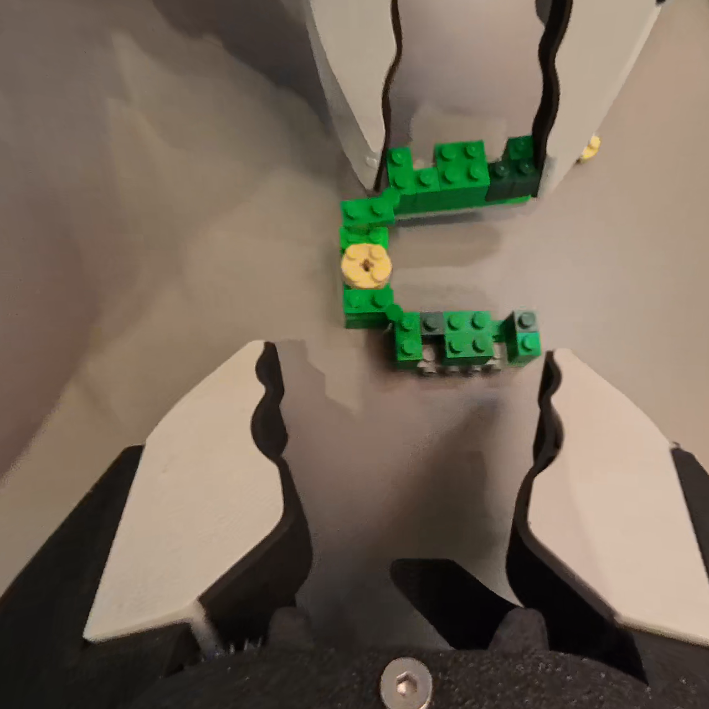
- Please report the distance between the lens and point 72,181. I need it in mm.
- About 173 mm.
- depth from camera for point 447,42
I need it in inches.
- About 7.7 in.
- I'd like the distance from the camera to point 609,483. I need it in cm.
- About 7.3 cm.
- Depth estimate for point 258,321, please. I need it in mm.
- About 160 mm.
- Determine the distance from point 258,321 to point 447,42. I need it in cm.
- About 14.6 cm.
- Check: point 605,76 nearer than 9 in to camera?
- Yes.
